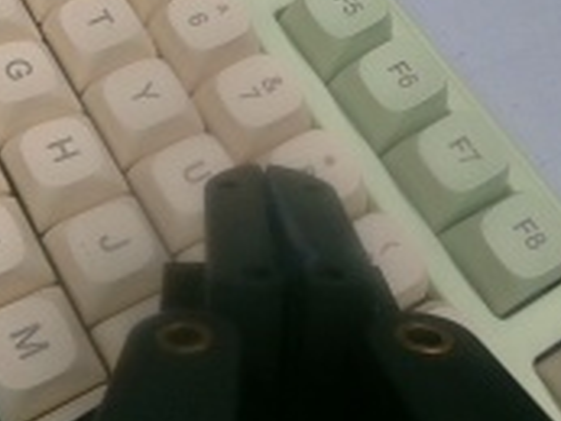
Point to a keyboard.
=> [8, 63]
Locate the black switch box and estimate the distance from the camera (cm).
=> I can't answer that: there isn't a black switch box in the photo.
How far from the camera would you say the spot at pixel [267, 105] is? Tell me briefly.
=> Looks like 13.2 cm.
